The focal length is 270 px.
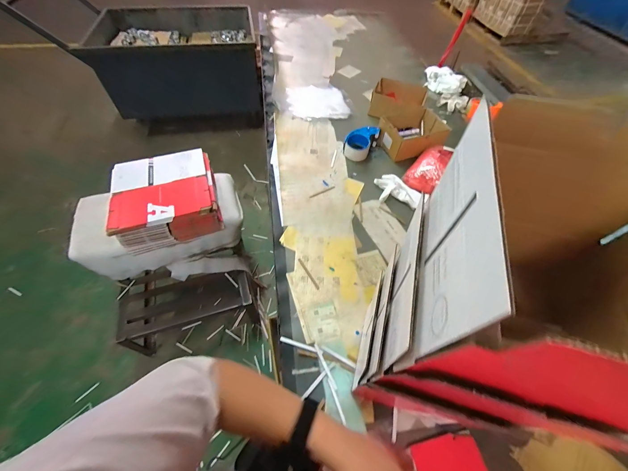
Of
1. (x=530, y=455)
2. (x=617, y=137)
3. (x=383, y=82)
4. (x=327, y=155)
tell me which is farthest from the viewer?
(x=383, y=82)

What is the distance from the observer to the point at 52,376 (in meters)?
1.276

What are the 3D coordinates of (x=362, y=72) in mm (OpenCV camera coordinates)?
(242, -812, 1328)

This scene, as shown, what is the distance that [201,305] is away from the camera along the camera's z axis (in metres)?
1.338

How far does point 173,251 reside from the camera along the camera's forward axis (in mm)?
1050

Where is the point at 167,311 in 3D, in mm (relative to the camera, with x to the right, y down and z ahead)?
(-696, 359, 1264)

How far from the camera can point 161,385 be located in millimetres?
289

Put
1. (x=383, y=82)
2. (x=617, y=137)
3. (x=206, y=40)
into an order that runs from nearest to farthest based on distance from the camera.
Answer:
(x=617, y=137) → (x=383, y=82) → (x=206, y=40)

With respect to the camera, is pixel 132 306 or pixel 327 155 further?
pixel 132 306

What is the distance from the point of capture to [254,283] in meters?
1.486

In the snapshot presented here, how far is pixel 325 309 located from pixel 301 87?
3.134 feet

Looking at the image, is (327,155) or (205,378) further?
(327,155)

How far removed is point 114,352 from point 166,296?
0.406 m

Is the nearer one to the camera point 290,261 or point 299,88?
point 290,261

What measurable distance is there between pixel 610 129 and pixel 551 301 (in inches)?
8.03

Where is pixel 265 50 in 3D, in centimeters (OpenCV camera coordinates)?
(-24.5, -93.3, 134.6)

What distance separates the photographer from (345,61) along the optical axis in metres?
1.320

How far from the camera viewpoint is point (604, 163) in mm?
210

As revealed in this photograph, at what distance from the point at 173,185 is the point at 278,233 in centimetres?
52.0

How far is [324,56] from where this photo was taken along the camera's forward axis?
1349 millimetres

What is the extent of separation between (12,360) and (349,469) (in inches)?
65.34

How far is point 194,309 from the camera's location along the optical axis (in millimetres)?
1323

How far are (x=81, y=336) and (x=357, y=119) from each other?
1.636 metres
